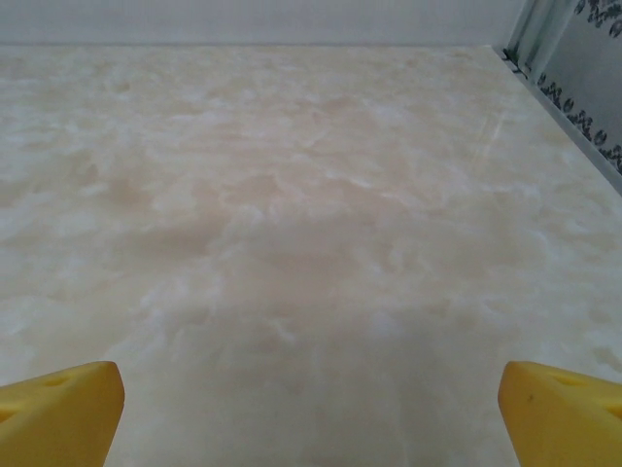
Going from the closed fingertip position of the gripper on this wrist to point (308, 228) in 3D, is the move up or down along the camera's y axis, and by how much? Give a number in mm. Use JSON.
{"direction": "up", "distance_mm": 41}

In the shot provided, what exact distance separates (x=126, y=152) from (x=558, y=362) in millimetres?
295

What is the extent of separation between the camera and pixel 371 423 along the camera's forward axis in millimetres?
162

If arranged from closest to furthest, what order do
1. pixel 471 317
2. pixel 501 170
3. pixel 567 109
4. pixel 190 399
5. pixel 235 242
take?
pixel 190 399
pixel 471 317
pixel 235 242
pixel 501 170
pixel 567 109

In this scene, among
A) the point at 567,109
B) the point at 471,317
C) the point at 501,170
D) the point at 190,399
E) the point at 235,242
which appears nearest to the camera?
the point at 190,399

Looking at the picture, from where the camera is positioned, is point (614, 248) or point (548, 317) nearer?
point (548, 317)

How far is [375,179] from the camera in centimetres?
26.5

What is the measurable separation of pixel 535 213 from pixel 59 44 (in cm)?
49.0

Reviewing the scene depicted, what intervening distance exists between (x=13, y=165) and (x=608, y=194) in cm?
41.4

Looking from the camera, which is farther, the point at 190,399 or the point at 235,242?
the point at 235,242

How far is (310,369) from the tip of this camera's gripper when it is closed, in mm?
87

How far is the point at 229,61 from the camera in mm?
370

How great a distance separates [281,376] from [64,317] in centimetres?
11.2

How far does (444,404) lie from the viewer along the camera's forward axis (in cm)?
16.9

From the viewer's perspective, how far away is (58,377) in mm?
82

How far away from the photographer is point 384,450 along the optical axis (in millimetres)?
156

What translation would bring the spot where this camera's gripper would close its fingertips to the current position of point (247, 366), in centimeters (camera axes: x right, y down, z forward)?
(-3.0, 2.4, 8.3)

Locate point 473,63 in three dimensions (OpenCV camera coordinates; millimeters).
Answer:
(168, -179, 391)

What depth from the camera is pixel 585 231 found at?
9.49 inches

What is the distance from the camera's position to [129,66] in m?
0.36

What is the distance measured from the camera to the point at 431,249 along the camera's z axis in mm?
226

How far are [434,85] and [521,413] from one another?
33.4 cm

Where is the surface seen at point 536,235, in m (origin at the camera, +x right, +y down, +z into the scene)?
(0.141, -0.001, 0.237)

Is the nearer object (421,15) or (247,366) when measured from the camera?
(247,366)

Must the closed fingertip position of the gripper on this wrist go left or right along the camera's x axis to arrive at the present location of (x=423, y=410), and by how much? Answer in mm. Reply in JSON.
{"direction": "right", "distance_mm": 49}

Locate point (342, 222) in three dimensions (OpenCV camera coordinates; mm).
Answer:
(19, -10, 238)

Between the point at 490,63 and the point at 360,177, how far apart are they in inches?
9.49
